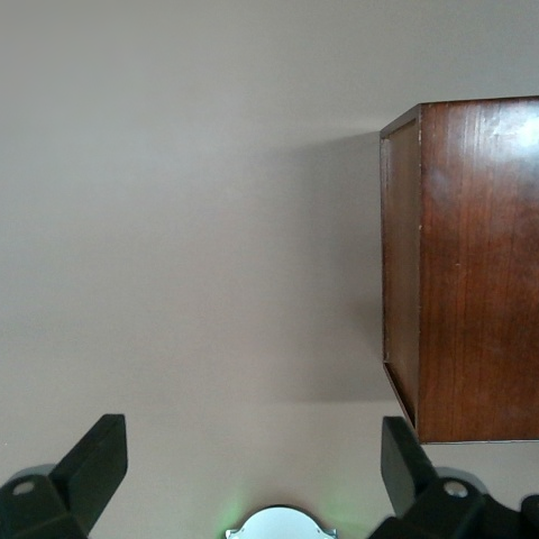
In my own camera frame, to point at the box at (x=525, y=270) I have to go up.
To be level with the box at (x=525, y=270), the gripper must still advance 26 cm.
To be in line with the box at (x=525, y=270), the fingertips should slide 25 cm right.
